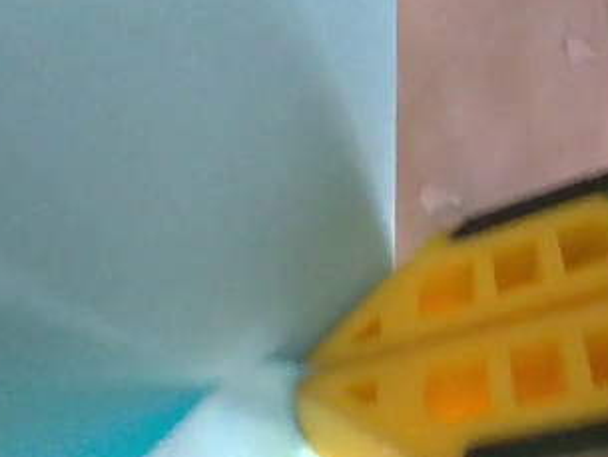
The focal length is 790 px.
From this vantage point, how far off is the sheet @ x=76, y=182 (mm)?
96 mm
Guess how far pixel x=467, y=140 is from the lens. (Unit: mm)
147 mm
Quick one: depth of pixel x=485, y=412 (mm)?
103 mm
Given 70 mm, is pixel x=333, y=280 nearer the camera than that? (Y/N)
N
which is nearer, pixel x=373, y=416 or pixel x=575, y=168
Pixel x=373, y=416
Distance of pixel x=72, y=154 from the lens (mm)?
95 mm
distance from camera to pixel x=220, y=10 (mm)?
104 mm
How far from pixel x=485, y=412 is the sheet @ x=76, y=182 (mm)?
59 mm
